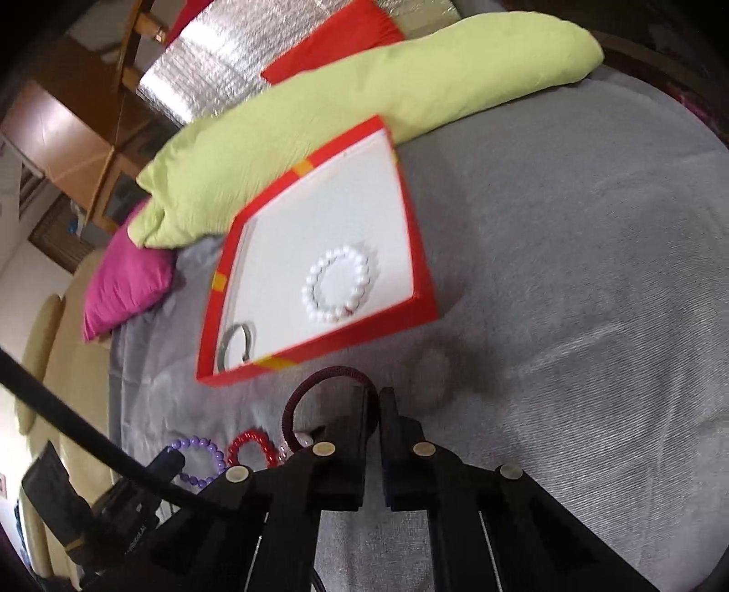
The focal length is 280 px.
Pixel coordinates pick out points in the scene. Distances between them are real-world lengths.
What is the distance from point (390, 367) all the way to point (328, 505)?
0.11 meters

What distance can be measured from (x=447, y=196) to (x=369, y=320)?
5.09 inches

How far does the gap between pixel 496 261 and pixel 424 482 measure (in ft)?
0.46

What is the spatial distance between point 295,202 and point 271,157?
0.263ft

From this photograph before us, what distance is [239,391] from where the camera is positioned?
25.0 cm

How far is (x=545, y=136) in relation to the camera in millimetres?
182

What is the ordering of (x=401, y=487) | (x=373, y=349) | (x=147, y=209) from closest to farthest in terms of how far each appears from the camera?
(x=401, y=487) → (x=373, y=349) → (x=147, y=209)

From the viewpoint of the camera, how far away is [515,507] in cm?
5.3

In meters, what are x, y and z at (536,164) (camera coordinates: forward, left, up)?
(0.176, -0.139, 0.132)

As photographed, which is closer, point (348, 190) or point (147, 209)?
point (348, 190)

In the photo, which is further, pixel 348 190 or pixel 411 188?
pixel 348 190

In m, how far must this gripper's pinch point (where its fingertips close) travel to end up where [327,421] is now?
0.07

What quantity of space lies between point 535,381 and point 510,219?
0.11m

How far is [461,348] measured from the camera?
0.15 meters

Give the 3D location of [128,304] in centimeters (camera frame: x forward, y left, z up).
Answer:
(48.8, 57.8, 4.1)

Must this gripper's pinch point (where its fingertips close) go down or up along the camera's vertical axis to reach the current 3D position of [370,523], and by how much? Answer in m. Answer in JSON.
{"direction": "down", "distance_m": 0.081}

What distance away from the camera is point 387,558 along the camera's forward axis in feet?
0.39

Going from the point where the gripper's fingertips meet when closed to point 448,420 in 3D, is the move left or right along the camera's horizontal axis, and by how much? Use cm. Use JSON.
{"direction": "right", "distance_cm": 4.1}

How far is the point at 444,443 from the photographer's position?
13.4cm

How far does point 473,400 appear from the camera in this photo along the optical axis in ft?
0.44

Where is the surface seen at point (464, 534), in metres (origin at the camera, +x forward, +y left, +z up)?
(0.046, -0.021, -0.047)

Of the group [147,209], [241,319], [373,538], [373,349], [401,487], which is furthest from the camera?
[147,209]

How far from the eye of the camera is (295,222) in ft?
1.00

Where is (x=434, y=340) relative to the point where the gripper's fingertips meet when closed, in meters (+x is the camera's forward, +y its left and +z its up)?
(0.033, -0.037, 0.025)

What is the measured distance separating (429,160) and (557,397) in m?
0.24

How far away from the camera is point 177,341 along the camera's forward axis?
1.329 ft
